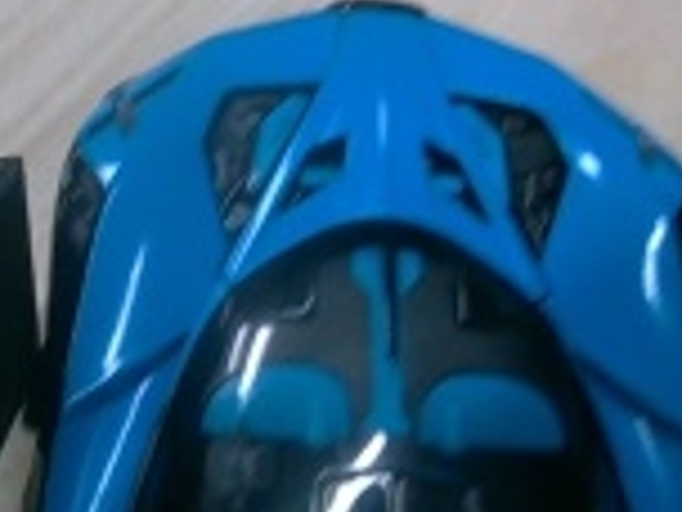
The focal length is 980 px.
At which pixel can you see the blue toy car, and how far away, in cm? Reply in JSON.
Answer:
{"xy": [379, 357], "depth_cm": 8.0}

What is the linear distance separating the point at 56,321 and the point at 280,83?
0.029 metres

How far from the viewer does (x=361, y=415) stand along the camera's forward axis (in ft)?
0.257

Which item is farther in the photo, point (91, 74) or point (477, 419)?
point (91, 74)

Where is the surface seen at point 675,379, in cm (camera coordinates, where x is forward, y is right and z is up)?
(8.1, 2.7, -1.0)

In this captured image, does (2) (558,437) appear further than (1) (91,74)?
No

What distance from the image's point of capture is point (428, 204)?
8.3 cm

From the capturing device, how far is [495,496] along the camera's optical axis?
0.077 metres

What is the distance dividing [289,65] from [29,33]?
0.178 feet

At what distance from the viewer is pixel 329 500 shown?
76 millimetres

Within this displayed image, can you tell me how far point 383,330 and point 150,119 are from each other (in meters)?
0.028

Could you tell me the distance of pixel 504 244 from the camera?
8.3 cm

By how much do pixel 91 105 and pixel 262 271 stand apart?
55mm

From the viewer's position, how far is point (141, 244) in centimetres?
8.2

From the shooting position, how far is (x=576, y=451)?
0.079 meters

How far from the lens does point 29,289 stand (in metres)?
0.091

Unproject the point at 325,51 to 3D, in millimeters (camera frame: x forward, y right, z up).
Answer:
(89, -2, 19)
